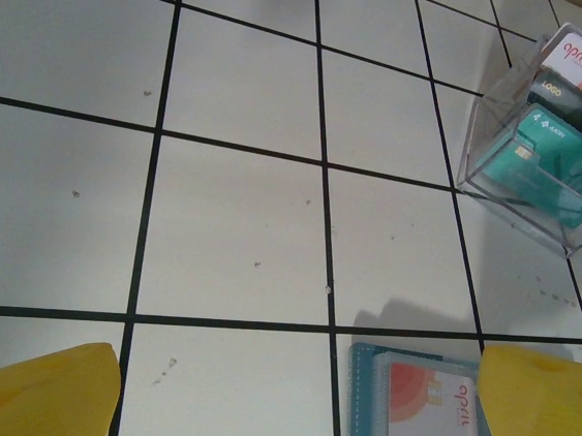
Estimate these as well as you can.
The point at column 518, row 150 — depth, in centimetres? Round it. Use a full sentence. Seen from the camera, the point at column 518, row 150 lies at a depth of 28 centimetres.
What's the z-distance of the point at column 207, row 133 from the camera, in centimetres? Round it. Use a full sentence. Looking through the camera, the point at column 207, row 133 is about 23 centimetres away.
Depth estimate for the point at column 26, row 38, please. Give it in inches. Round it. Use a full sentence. The distance from the camera to the point at column 26, row 38 is 8 inches.
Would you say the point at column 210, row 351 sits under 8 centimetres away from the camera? Nope.
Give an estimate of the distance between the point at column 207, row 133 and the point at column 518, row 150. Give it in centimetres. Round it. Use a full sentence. The estimated distance from the point at column 518, row 150 to the point at column 207, row 133 is 21 centimetres.
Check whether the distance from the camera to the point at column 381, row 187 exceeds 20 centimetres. Yep.
